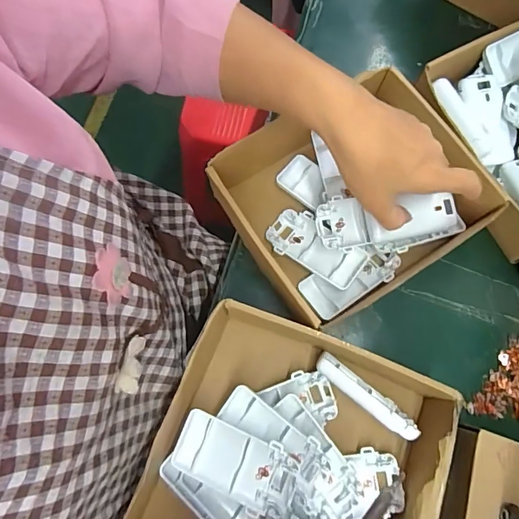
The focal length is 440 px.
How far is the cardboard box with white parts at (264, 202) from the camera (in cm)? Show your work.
Endpoints: (253, 260), (454, 132)
Actual span: about 22.8 cm
Span in the image = sqrt((454 - 253)^2 + (260 - 132)^2) = 238 px
Depth = focal length * actual span / span in the image = 440 * 22.8 / 238 = 42.2 cm
